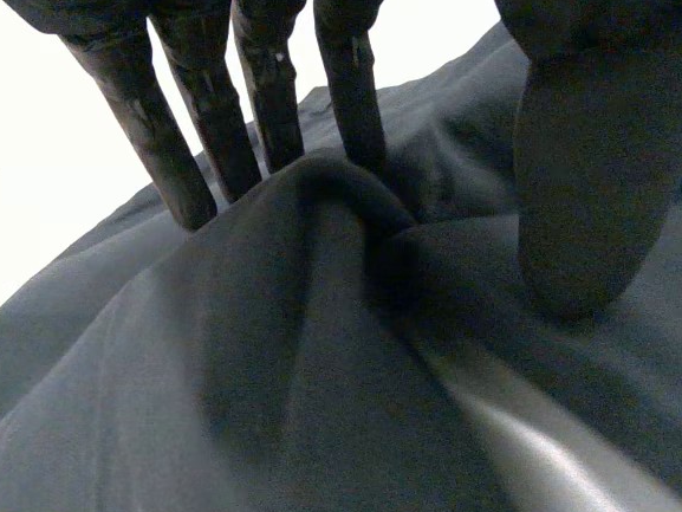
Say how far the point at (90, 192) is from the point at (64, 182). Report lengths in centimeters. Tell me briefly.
Taking depth into account, the point at (90, 192) and the point at (64, 182) are 3.2 cm apart.
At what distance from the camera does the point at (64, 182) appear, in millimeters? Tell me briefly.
The z-distance from the camera to the point at (64, 182) is 606 mm.
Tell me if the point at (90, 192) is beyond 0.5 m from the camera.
Yep.
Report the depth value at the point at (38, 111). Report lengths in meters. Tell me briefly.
From where the picture was taken, the point at (38, 111) is about 0.574 m away.
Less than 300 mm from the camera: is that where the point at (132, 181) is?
Nope.
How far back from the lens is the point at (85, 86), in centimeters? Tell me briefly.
From where the picture was taken, the point at (85, 86) is about 59.2 cm away.
